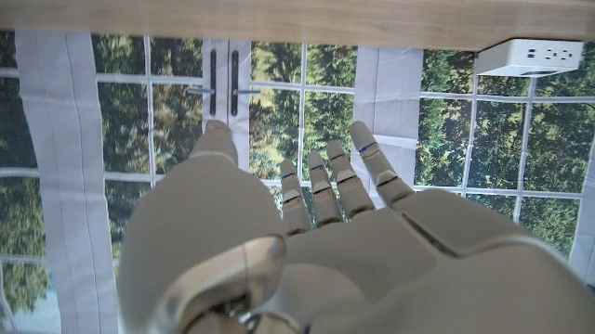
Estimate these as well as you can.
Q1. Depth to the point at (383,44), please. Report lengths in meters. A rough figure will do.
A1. 0.44 m.

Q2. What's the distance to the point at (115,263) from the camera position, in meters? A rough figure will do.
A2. 0.51 m.

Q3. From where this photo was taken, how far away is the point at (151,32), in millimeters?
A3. 417 mm.

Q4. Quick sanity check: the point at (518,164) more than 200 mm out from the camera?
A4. Yes.

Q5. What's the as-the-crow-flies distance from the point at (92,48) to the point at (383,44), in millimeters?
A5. 620 mm.

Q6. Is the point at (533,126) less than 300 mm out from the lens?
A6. No.

